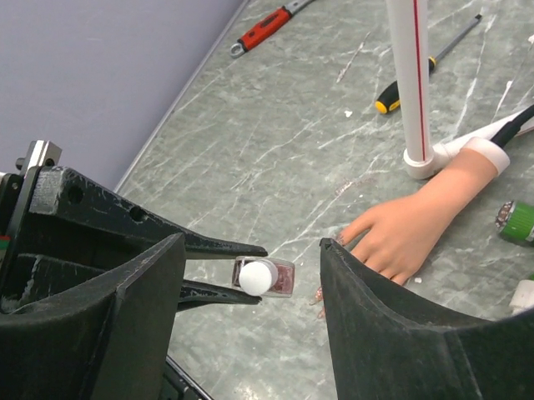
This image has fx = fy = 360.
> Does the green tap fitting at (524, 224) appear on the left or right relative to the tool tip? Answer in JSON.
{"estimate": "right"}
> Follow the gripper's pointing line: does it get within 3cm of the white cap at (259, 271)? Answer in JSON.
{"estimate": false}
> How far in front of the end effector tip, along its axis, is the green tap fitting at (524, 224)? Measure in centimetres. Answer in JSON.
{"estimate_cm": 13.4}
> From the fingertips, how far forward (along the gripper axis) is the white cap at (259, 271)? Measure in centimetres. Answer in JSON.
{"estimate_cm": 1.2}
